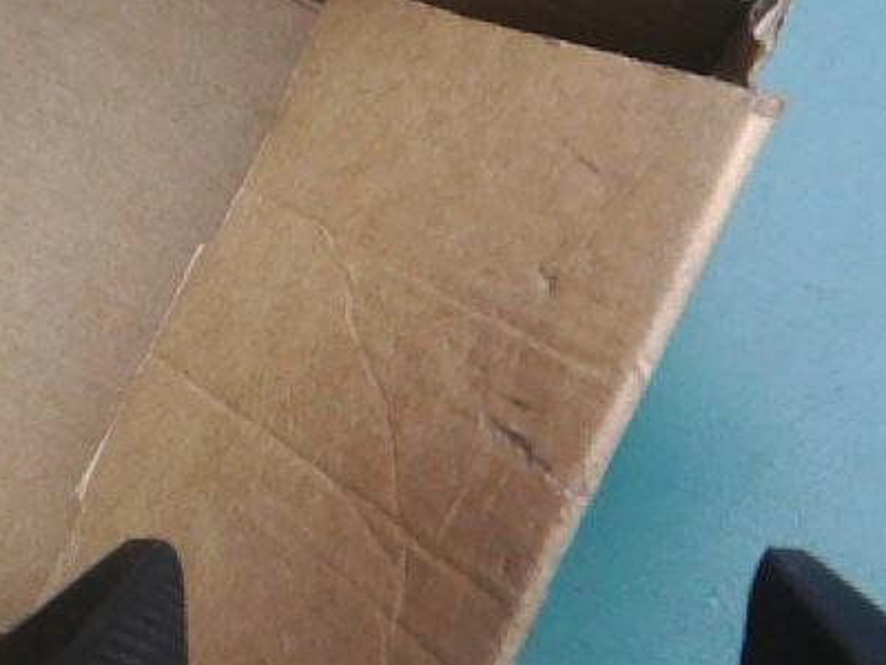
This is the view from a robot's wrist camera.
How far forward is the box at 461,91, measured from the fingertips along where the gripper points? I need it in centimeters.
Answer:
9.5 cm
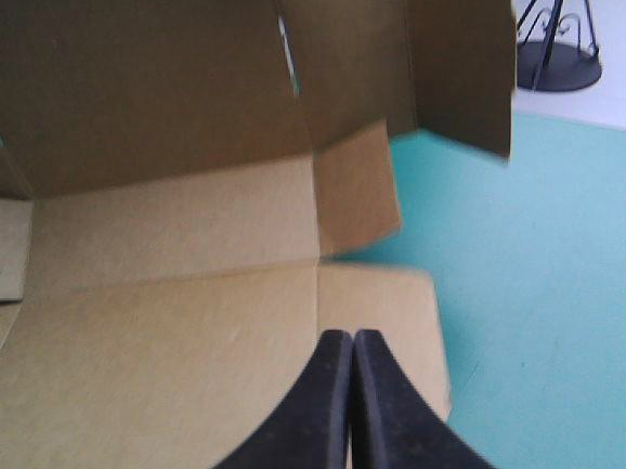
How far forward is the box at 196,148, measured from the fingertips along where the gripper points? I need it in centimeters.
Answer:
32.1 cm
